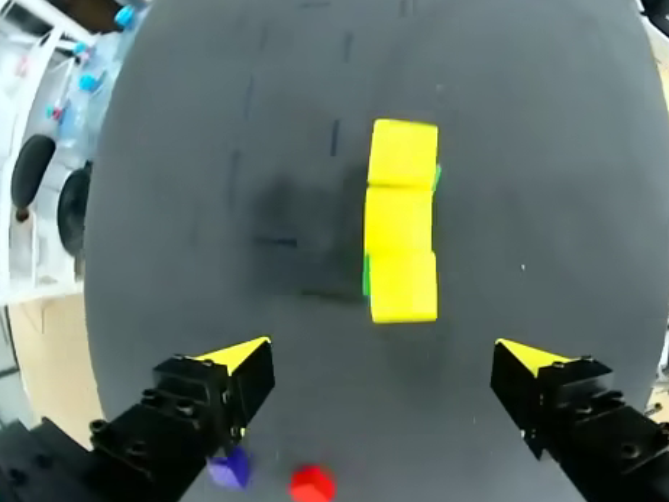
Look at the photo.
What distance separates point (232,245) from the camera?
Answer:
242 mm
I want the one farther from the camera, point (432,129) or point (471,265).
Answer:
point (471,265)
Give me the range from the camera to point (501,36).
Answer:
200 mm
